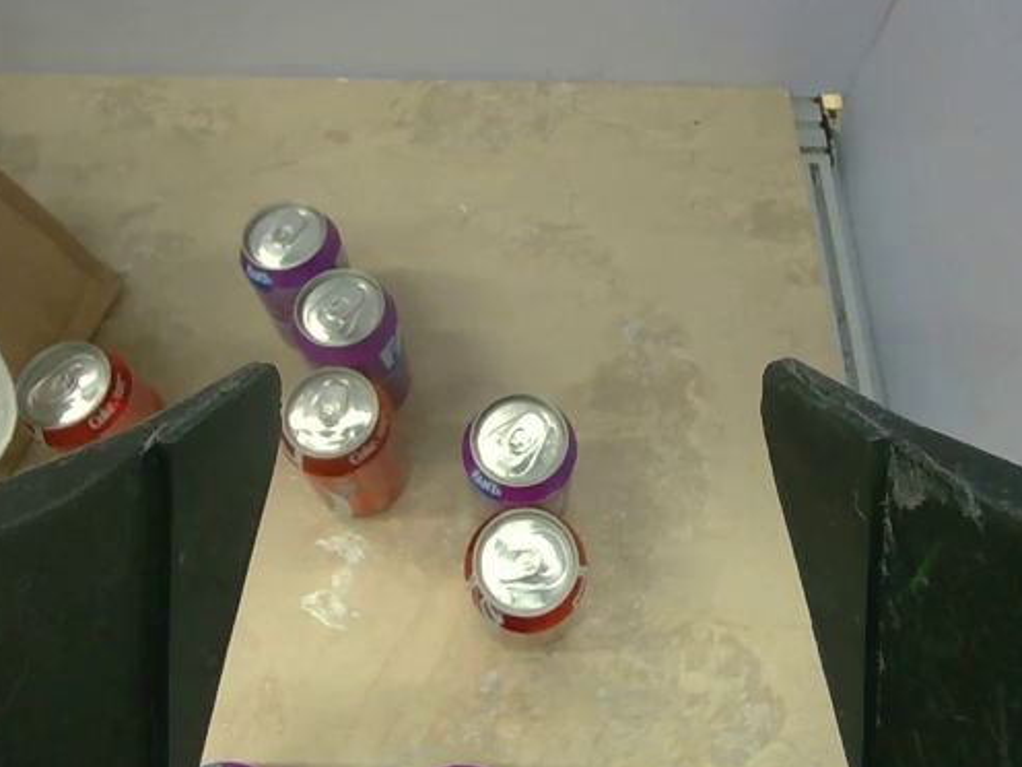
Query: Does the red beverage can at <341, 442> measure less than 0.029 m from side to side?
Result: no
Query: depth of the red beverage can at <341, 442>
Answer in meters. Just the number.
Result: 0.449
